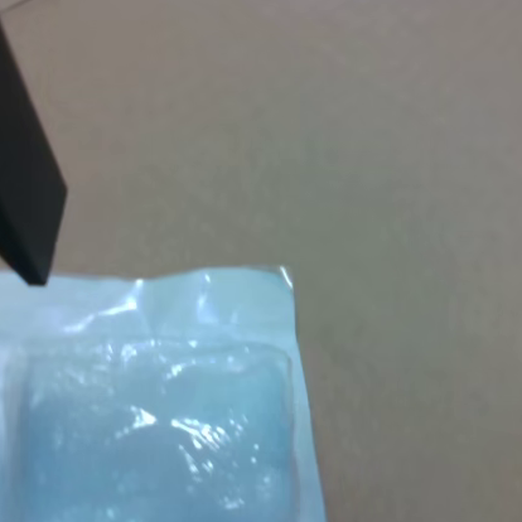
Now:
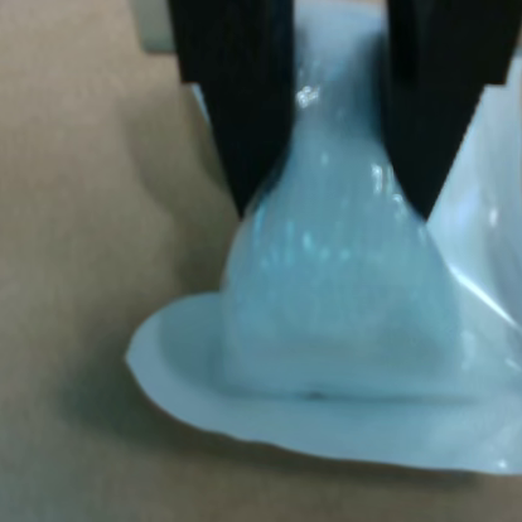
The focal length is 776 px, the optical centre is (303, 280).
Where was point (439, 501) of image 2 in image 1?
out of view
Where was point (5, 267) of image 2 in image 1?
out of view
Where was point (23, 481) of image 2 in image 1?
out of view
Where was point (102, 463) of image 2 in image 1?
out of view
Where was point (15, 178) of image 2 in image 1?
out of view
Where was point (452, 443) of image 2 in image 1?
out of view
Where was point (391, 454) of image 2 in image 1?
out of view
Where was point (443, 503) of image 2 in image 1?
out of view
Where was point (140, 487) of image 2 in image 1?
out of view
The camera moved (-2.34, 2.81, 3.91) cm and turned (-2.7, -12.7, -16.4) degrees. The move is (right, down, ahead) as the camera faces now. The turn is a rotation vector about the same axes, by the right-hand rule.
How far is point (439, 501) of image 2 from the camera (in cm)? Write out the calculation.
Match in image 1: out of view, so can't triangulate
Estimated depth ≈ 11.2 cm
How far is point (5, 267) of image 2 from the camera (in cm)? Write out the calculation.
Match in image 1: out of view, so can't triangulate
Estimated depth ≈ 12.2 cm
